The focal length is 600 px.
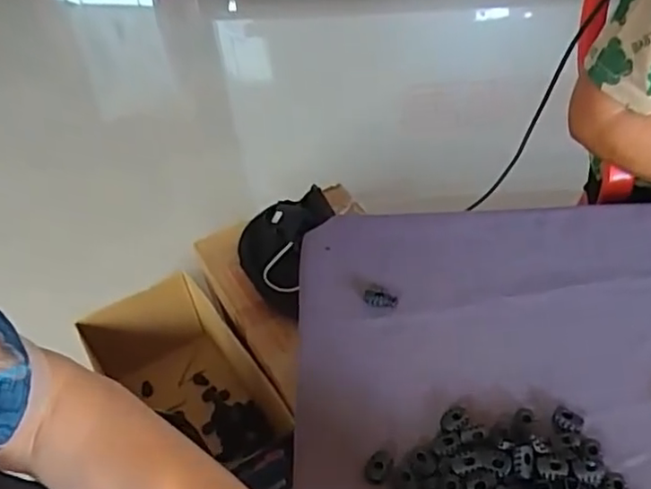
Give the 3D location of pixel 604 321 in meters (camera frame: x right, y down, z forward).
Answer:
(0.236, 0.065, 0.485)

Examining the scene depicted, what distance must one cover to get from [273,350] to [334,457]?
0.47 metres

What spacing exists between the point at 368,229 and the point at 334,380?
0.549 ft

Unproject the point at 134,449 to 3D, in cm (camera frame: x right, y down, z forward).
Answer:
(-11.1, 12.2, 35.6)

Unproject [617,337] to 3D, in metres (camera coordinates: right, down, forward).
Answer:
(0.240, 0.077, 0.471)

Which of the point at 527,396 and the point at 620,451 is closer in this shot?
the point at 620,451

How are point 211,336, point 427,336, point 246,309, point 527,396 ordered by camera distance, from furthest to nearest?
1. point 211,336
2. point 246,309
3. point 427,336
4. point 527,396

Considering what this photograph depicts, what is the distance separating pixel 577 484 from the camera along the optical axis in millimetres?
375

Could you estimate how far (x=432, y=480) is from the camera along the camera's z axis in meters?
0.40

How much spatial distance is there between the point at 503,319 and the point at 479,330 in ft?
0.08

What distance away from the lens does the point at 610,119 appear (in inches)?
24.36

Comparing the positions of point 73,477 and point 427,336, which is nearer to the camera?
point 73,477

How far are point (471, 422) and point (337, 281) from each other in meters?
0.18

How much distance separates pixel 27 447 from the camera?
0.36 metres

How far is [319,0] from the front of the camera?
2449mm

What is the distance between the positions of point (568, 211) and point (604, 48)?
17.0cm

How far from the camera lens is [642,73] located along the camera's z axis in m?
0.57

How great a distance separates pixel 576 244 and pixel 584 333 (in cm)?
10.1

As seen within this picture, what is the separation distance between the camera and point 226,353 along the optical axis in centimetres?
111.1

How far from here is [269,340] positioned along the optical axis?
897 mm

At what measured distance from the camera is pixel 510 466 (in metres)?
0.39

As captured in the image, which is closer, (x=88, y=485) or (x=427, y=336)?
(x=88, y=485)

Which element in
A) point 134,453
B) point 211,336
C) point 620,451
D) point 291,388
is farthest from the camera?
point 211,336
